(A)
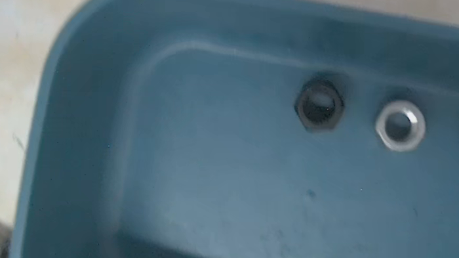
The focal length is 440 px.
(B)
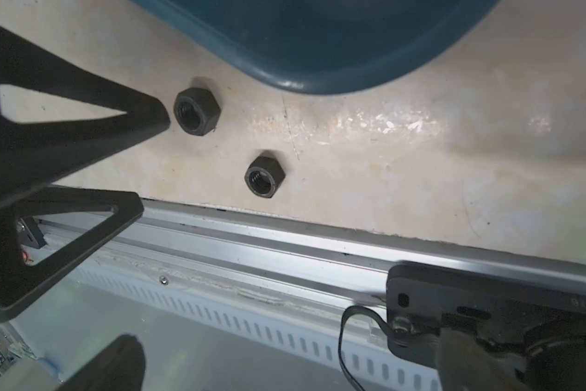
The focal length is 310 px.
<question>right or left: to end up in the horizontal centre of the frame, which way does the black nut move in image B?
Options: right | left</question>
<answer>right</answer>
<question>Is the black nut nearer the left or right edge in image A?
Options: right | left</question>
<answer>right</answer>
